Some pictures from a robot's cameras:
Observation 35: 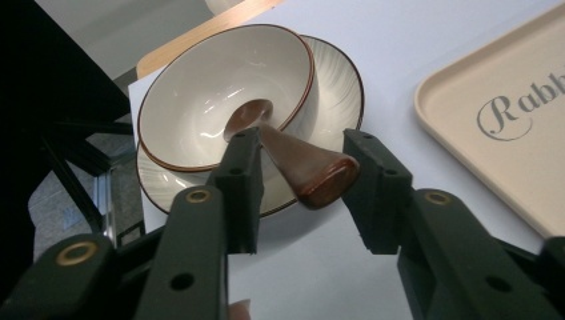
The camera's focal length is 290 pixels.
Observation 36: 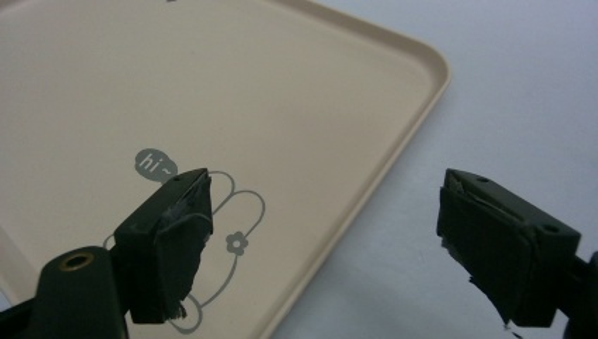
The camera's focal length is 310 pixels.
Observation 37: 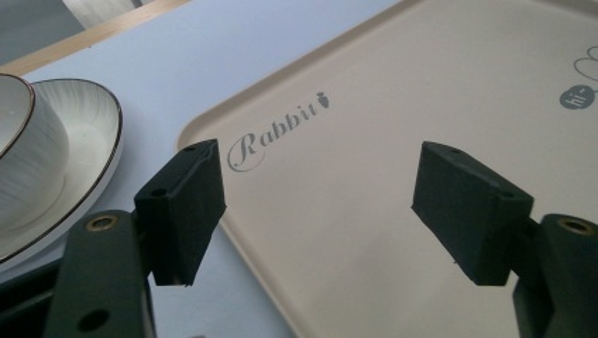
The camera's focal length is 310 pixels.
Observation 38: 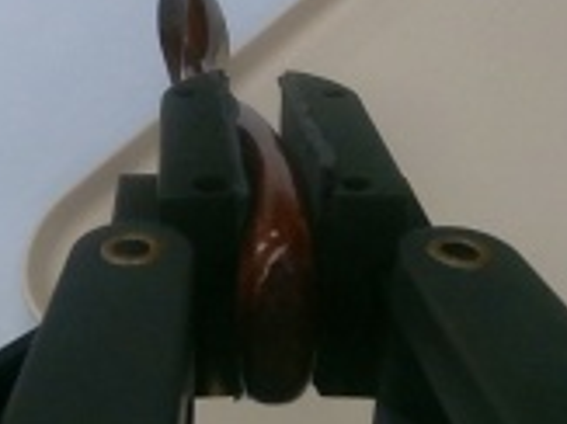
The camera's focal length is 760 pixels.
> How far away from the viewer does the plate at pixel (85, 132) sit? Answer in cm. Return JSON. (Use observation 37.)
{"answer_cm": 26.4}
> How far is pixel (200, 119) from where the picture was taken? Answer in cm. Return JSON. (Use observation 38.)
{"answer_cm": 10.1}
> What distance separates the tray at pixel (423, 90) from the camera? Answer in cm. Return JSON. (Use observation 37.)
{"answer_cm": 25.3}
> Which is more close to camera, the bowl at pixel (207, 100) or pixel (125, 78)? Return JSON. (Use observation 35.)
{"answer": "bowl at pixel (207, 100)"}
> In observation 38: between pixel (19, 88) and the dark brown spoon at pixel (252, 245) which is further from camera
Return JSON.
{"answer": "pixel (19, 88)"}
